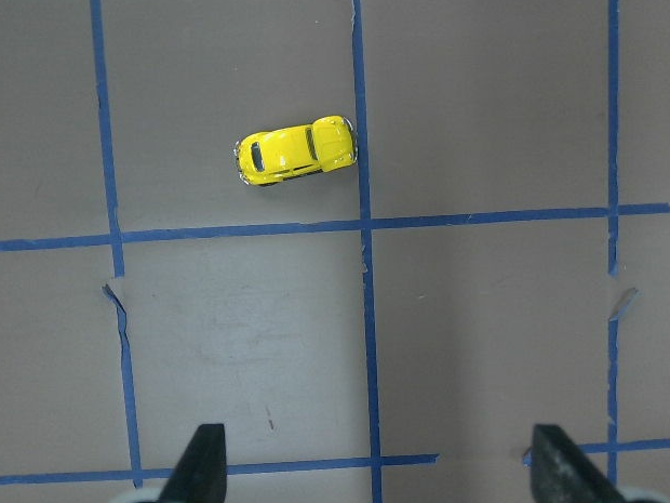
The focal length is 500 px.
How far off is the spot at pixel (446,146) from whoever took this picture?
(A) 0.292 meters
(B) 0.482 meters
B
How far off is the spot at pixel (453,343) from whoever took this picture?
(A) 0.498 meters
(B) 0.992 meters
A
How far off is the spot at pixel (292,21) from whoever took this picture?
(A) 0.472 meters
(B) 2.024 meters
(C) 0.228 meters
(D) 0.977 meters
A
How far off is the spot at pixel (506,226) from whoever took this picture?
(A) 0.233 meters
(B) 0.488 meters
B
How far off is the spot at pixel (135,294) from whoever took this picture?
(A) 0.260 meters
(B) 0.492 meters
B
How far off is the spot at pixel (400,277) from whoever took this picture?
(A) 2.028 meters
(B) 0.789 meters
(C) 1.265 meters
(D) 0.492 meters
D
